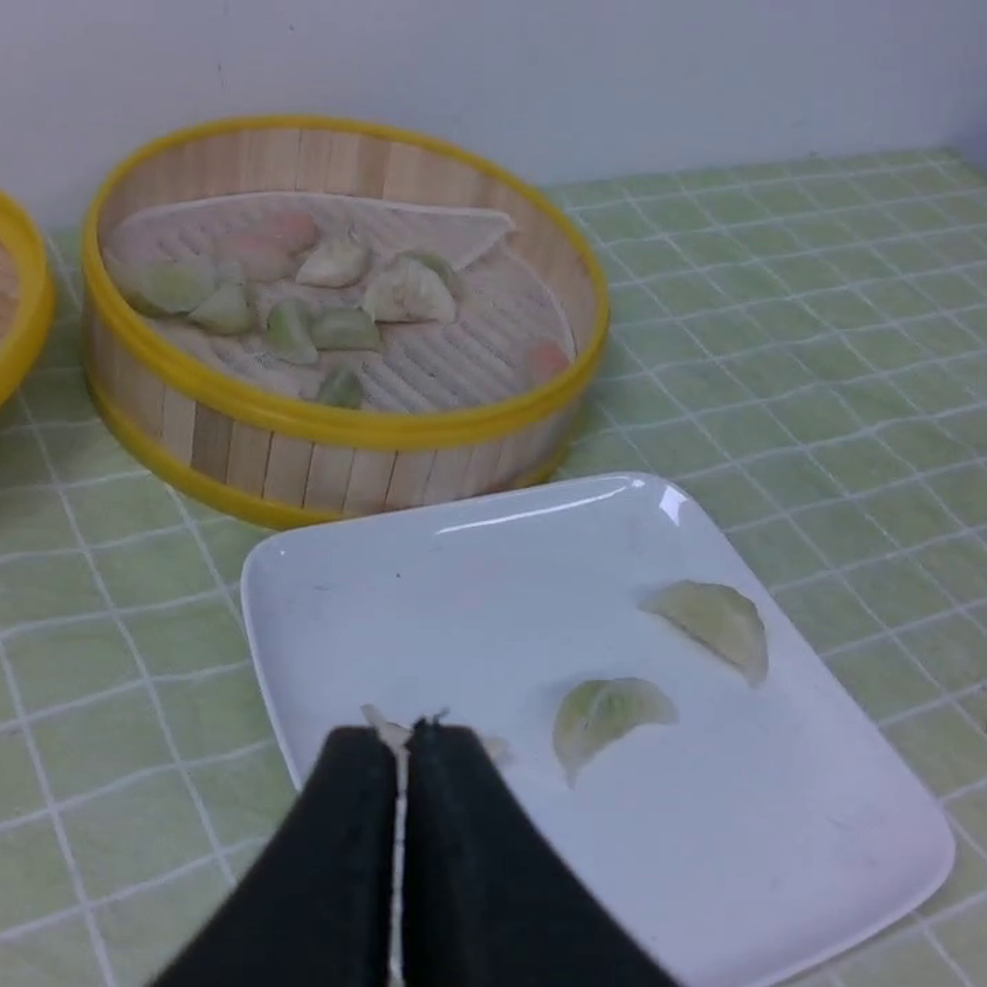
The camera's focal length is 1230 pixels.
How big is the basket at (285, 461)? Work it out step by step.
Actual size ≈ 24.7 cm
Opposite edges: (84, 326), (608, 314)
Apparent size = √((608 − 84)² + (326 − 314)²) = 524 px
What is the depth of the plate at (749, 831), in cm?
46.6
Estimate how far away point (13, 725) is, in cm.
45.9
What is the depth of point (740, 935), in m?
0.438
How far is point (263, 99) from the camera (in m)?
0.688
